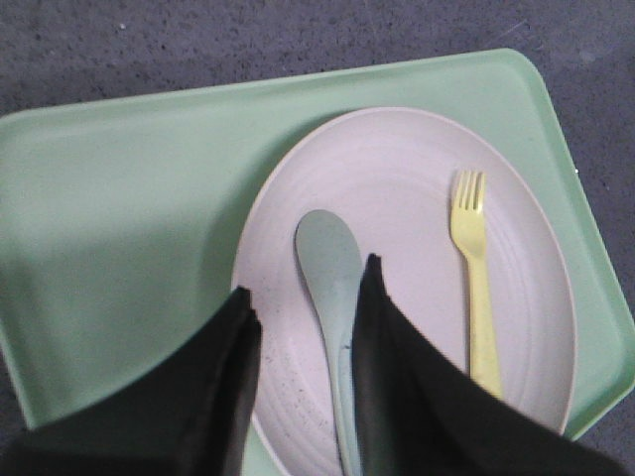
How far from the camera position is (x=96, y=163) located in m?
0.217

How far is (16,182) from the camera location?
201mm

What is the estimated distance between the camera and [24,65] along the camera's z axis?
214mm

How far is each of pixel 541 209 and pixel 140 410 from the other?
0.301 meters

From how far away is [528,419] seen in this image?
6.9 centimetres

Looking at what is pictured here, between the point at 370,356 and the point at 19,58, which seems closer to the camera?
the point at 370,356

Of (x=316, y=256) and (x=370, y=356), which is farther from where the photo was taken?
(x=316, y=256)

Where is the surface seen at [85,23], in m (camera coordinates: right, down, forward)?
(-0.109, -0.091, 0.230)

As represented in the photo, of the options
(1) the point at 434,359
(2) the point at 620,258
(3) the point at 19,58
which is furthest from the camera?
(2) the point at 620,258

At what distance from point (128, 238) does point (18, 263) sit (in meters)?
0.042

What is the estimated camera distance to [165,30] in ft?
0.815

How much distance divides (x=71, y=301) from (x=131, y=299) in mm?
23

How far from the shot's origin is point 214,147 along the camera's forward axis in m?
0.244

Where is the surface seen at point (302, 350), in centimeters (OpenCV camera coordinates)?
(-0.8, 6.6, 24.1)

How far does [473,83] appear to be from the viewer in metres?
0.353

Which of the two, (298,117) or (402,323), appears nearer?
(402,323)

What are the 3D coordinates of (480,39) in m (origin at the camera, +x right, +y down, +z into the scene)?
(0.123, -0.134, 0.372)

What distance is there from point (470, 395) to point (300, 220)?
17.9 cm

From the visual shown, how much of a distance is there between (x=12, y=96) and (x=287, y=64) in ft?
0.451

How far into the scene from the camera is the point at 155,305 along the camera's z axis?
0.710 ft

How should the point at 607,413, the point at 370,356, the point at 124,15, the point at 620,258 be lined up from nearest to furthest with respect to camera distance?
the point at 370,356 < the point at 124,15 < the point at 607,413 < the point at 620,258

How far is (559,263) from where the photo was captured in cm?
31.5
